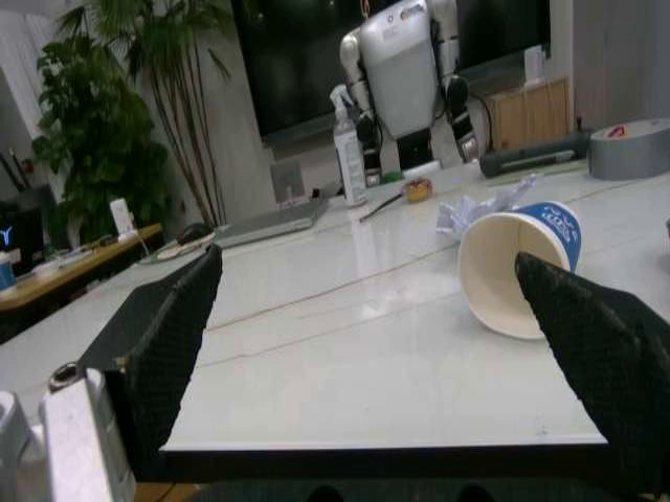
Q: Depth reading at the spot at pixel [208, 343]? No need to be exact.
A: 46 centimeters
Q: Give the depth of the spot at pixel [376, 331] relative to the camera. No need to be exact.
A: 37 centimeters
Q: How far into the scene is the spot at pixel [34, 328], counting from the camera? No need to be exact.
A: 74 centimeters
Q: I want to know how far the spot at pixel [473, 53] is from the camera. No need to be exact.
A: 207 centimeters
